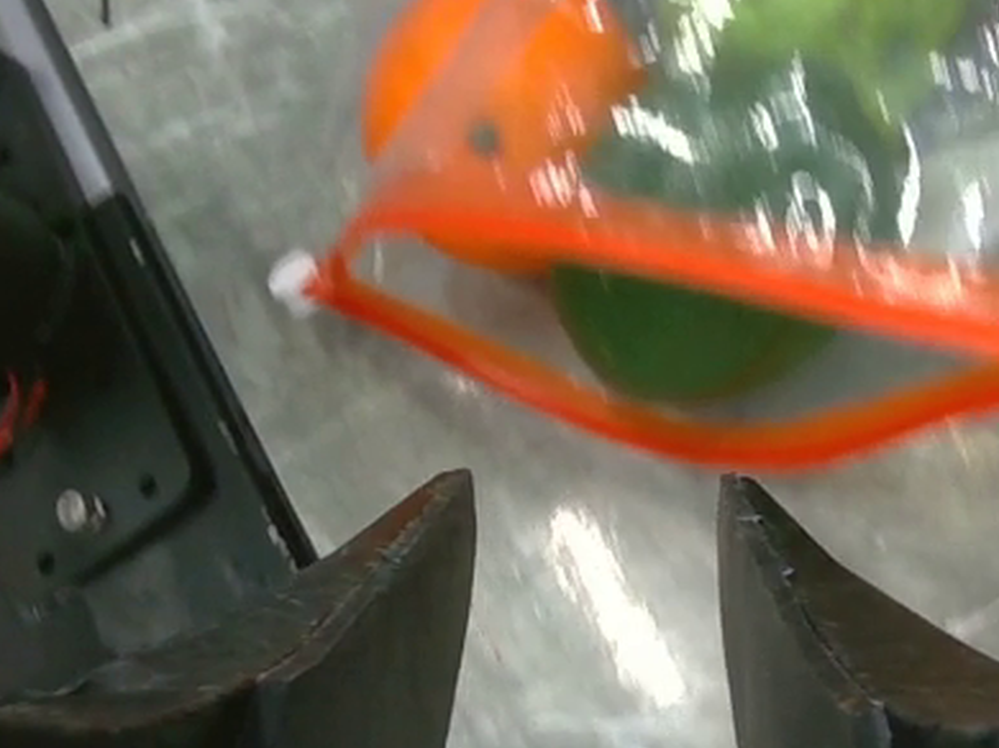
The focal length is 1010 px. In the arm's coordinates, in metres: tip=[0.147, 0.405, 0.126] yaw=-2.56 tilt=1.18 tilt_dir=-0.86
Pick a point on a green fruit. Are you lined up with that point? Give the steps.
Green fruit: pixel (672, 326)
Spot straight below the gripper: (741, 572)
Error right in the image ~ -0.004 m
Error up in the image ~ 0.048 m
Image right, in the arm's axes = (cos(yaw), sin(yaw)) = (cos(-2.56), sin(-2.56)) = (-0.836, -0.549)
Image up, in the arm's axes = (-sin(yaw), cos(yaw)) = (0.549, -0.836)
Move = error right * image right + error up * image up = -0.004 * (-0.836, -0.549) + 0.048 * (0.549, -0.836) = (0.030, -0.038) m
Target = tip + move = (0.147, 0.405) + (0.030, -0.038) = (0.177, 0.367) m
Length of the move = sqrt(0.030**2 + (-0.038)**2) = 0.048 m
Lined up (within 0.02 m)? 0.048 >= 0.02, so no
